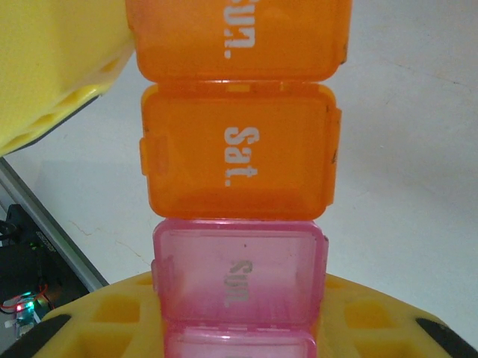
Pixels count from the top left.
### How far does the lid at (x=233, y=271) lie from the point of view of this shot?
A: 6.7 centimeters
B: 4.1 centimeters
A

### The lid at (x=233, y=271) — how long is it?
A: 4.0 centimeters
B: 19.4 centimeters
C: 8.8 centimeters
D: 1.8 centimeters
A

